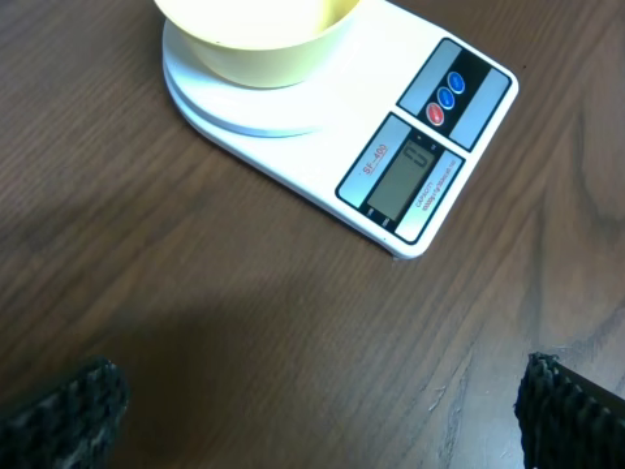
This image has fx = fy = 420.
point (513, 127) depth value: 28.0cm
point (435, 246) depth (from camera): 25.1cm
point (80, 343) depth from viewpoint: 23.5cm
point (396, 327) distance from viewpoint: 23.6cm
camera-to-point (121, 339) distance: 23.6cm
